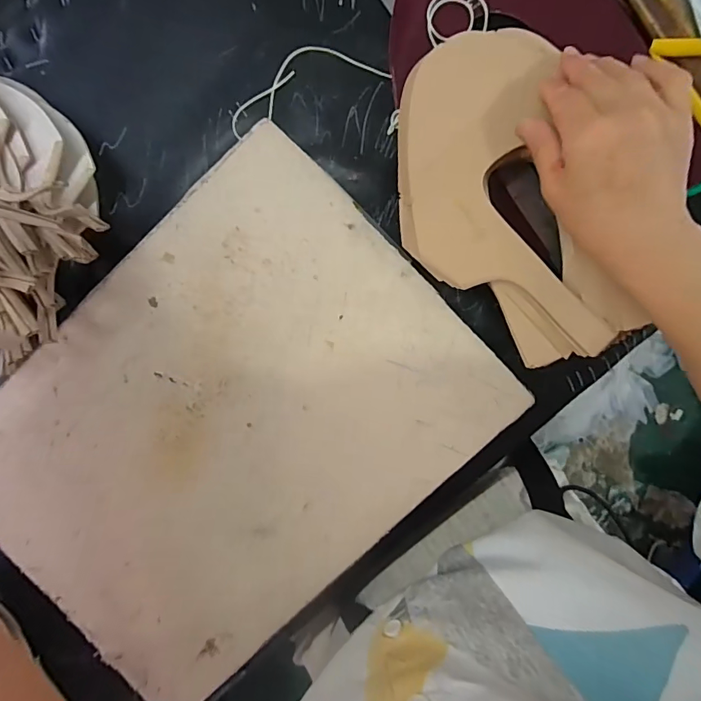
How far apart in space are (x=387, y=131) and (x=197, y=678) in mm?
468

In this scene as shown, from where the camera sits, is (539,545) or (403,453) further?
(403,453)

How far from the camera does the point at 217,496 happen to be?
34.2cm

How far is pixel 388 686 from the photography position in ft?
0.830

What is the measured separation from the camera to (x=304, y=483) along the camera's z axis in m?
0.339

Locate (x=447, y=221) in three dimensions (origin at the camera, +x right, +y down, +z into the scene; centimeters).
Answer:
(7.1, -9.7, 31.4)

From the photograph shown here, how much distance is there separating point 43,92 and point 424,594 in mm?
496

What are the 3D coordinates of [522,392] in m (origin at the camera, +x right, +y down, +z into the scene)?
(0.130, 0.031, 0.326)

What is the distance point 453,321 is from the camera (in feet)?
1.065

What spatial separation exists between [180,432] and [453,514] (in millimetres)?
263

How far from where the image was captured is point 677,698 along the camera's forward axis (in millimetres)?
191

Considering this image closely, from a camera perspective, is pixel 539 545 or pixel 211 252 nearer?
pixel 539 545

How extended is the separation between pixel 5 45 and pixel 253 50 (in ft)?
0.688

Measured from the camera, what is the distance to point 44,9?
34.1 centimetres

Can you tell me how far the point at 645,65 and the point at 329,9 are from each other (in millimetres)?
236

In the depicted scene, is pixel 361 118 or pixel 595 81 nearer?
pixel 595 81

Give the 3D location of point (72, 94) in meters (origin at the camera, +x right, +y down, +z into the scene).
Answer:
(-0.234, -0.216, 0.345)

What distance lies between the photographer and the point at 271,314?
32.7 centimetres

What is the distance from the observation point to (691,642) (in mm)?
200

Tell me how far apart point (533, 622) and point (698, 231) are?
249mm

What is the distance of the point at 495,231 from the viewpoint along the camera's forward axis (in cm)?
31.3
